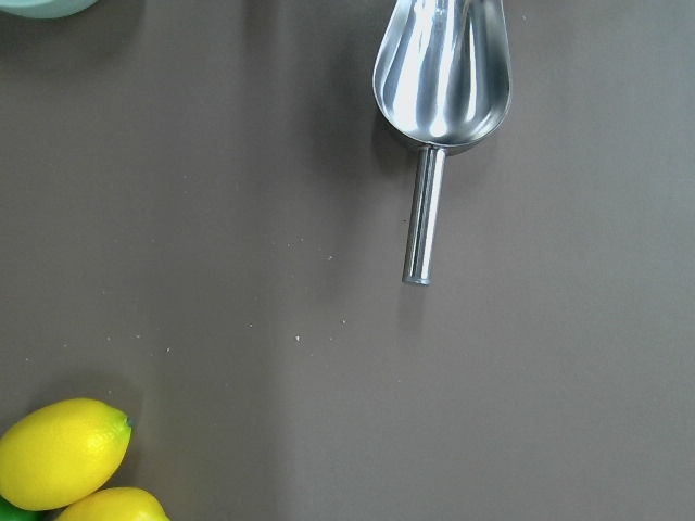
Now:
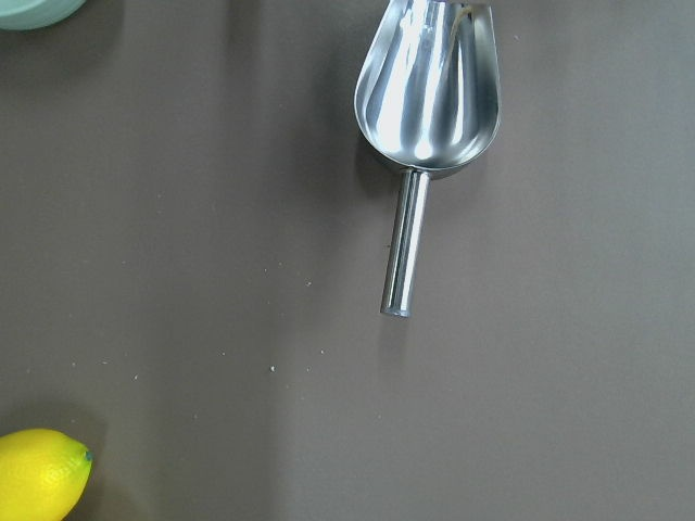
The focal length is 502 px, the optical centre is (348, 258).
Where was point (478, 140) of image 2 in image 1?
[490, 117]
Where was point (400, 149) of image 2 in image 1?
[416, 127]
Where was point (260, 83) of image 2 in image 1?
[279, 66]
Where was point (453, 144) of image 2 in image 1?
[467, 122]
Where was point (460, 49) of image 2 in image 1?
[472, 30]
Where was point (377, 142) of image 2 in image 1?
[394, 121]
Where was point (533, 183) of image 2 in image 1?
[542, 159]
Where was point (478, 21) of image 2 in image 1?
[488, 3]
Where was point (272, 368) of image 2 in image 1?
[297, 338]
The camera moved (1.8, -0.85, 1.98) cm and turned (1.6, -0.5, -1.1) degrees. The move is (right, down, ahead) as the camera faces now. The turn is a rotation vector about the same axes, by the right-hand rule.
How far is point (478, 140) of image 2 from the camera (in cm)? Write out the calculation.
Same point in image 1: (490, 117)
Lens distortion: small
Corrected for the turn = (490, 117) rotated by (-1.6, 0.5, 1.1) degrees = (496, 134)
Shift in x = 496 - 478 = 18 px
Pixels from centre = 496 - 348 = 148 px
Depth = (focal length × move right - pixels from centre × move ahead) / shift = (502 × 1.8 - 148 × 1.98) / 18 = (903.6 - 293.04) / 18 = 610.56 / 18 = 33.9 cm
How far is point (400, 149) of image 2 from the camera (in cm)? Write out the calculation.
Same point in image 1: (416, 127)
Lens distortion: small
Corrected for the turn = (416, 127) rotated by (-1.6, 0.5, 1.1) degrees = (422, 143)
Shift in x = 422 - 400 = 22 px
Pixels from centre = 422 - 348 = 74 px
Depth = (focal length × move right - pixels from centre × move ahead) / shift = (502 × 1.8 - 74 × 1.98) / 22 = (903.6 - 146.52) / 22 = 757.08 / 22 = 34.4 cm
